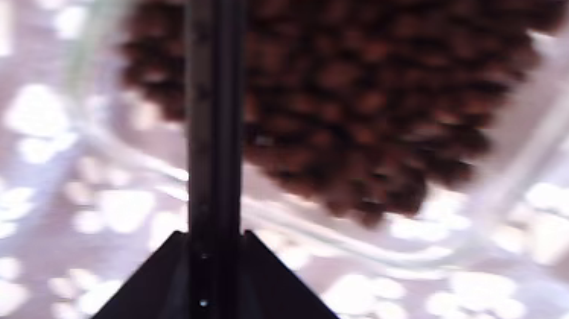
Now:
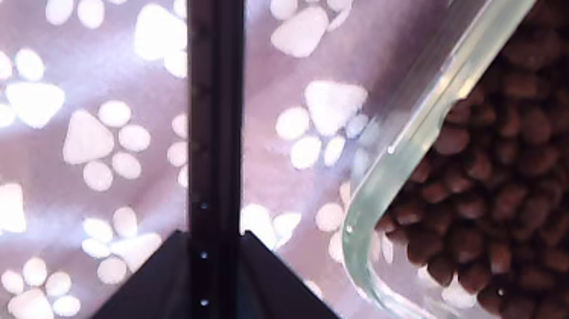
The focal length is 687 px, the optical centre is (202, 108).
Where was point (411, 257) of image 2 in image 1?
[159, 116]
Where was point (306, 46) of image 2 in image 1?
out of view
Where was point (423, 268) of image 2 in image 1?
[173, 125]
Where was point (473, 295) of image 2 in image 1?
hidden
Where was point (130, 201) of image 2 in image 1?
out of view
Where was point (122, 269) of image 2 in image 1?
out of view
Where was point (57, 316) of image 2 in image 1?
out of view
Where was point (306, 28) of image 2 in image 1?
out of view
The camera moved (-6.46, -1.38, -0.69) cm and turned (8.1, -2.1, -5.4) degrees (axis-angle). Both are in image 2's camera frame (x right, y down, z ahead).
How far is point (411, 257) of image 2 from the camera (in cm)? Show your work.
Match in image 1: (159, 116)
Lens distortion: small
Corrected for the turn = (159, 116) rotated by (-8.1, 2.1, 5.4) degrees = (179, 211)
Shift in x = 179 − 411 = -232 px
Pixels from centre = 179 − 202 = -23 px
Depth = (focal length × move right − pixels from centre × move ahead) / shift = (687 × (-6.46) − (-23) × (-0.69)) / (-232) = (-4438.02 − 15.87) / (-232) = -4453.89 / (-232) = 19.2 cm
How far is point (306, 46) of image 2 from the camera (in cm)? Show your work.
Match in image 1: out of view, so can't triangulate
Estimated depth ≈ 22.3 cm
